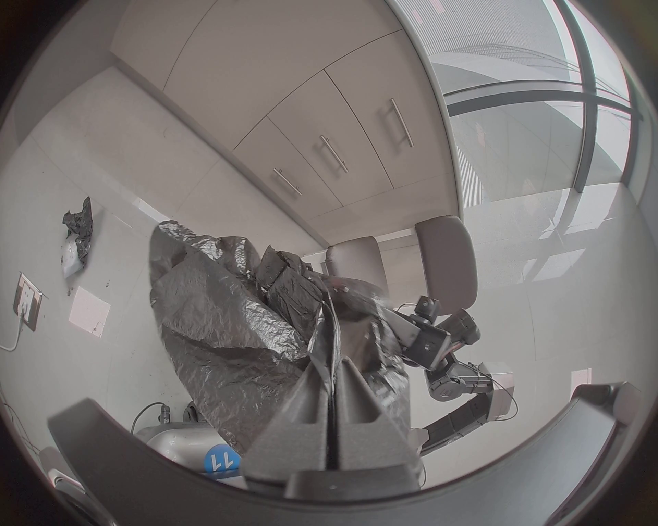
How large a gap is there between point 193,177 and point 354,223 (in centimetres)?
71.1

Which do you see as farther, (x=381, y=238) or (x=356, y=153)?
(x=381, y=238)

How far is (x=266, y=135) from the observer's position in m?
0.49

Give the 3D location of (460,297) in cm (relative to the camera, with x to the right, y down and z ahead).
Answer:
(51.5, 13.1, 58.8)

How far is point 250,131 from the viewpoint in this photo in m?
0.48

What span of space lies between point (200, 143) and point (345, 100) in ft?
1.98

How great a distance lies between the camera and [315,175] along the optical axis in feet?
2.02

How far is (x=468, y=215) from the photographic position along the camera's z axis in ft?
3.69

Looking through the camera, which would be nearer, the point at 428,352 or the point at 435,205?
the point at 428,352

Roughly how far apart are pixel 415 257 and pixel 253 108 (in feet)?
3.38

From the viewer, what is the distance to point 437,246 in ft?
1.98

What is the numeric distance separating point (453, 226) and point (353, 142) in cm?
45.5

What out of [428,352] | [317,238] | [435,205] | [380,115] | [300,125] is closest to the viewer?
[428,352]

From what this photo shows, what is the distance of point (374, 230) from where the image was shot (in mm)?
843

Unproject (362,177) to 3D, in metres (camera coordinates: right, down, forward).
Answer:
(0.119, -0.308, 0.588)

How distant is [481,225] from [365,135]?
46.04 inches

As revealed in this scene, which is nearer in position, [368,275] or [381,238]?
[368,275]

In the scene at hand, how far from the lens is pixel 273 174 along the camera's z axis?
63.4 cm

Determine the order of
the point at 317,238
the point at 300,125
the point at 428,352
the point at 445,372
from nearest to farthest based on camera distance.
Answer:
the point at 428,352 < the point at 445,372 < the point at 300,125 < the point at 317,238

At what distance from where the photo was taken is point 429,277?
0.64 metres

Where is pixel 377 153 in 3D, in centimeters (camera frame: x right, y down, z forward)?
(15.3, -35.0, 49.5)

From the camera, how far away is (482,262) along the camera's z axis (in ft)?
3.10

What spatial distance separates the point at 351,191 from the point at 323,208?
0.16m
